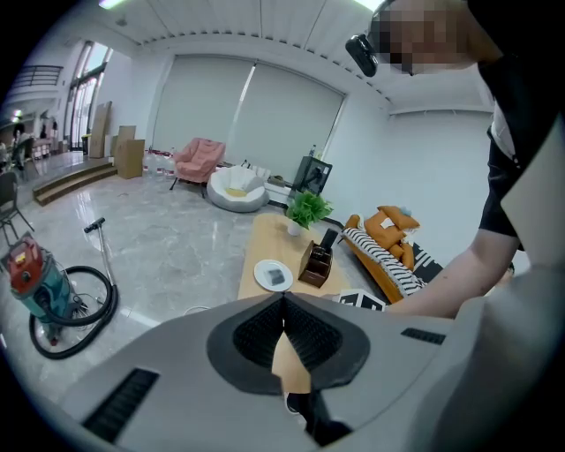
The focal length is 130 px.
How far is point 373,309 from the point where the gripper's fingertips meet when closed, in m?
0.179

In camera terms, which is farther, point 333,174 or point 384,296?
point 333,174

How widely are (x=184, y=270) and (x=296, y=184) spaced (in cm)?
197.1

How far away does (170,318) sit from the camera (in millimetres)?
524

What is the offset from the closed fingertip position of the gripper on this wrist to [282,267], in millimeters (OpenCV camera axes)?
(1, 115, 426)

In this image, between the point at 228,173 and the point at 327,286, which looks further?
the point at 228,173

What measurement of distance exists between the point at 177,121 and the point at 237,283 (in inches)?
119.53

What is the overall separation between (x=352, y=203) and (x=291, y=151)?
164.5 centimetres

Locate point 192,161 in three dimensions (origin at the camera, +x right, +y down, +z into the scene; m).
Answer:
(-1.488, -1.109, 1.864)

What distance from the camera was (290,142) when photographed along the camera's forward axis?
7.223ft

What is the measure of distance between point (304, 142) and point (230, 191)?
1597mm

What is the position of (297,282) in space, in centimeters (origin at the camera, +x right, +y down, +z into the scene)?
(6.5, 22.1, 50.9)

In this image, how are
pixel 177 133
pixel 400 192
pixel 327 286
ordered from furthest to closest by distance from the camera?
pixel 177 133 > pixel 400 192 > pixel 327 286

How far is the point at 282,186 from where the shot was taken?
245.6 cm

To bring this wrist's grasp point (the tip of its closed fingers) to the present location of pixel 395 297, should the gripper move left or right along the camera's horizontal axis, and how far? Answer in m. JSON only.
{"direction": "right", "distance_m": 1.051}

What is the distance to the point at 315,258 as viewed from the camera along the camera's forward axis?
53.7 centimetres

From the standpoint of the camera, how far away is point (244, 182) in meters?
2.107

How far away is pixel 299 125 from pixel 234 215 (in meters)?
1.972

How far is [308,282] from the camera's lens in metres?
0.518

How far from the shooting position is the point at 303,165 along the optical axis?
201.1cm

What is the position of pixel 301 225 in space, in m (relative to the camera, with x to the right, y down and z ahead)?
(0.117, -0.008, 0.751)

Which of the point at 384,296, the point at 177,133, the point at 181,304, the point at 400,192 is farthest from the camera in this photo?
the point at 177,133

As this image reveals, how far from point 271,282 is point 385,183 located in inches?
103.50

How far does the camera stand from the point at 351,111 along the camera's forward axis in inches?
71.45

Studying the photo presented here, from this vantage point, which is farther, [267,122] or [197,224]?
[267,122]

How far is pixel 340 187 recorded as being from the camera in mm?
2478

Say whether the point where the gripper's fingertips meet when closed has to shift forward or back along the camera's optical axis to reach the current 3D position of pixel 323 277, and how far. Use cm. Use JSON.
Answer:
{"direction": "forward", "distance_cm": 38.5}
